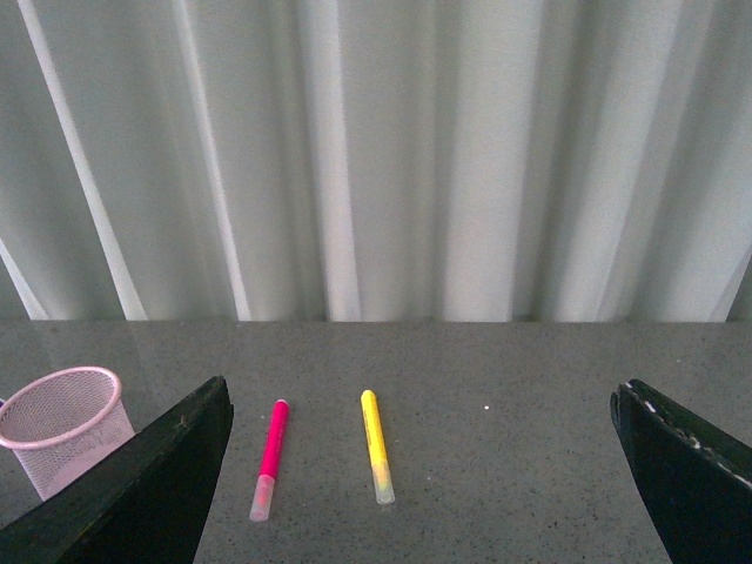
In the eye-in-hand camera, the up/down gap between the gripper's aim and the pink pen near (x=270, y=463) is 28.3 cm down.
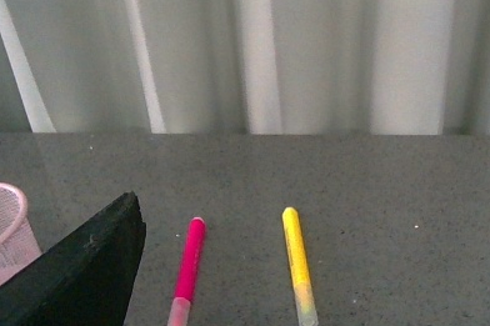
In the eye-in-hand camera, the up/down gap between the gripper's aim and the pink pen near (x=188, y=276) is 28.3 cm down.
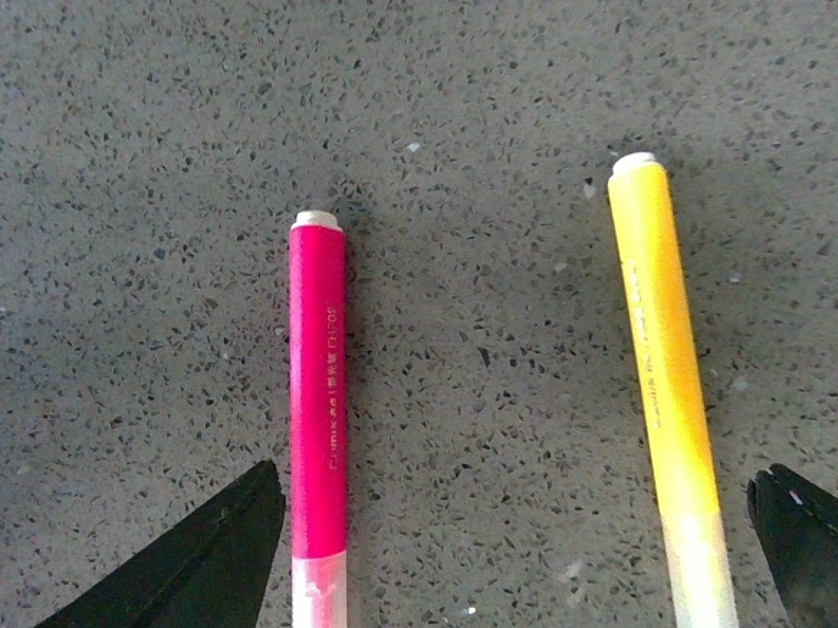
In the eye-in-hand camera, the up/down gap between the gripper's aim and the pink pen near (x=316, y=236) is 1.8 cm up.
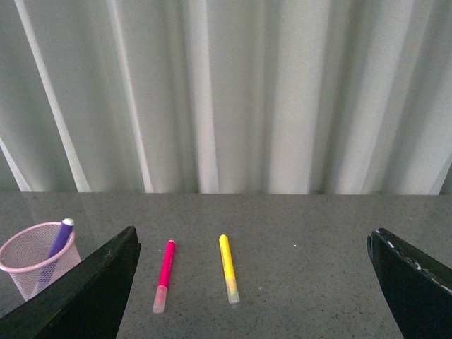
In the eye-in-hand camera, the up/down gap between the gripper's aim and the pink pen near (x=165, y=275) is 28.3 cm down.
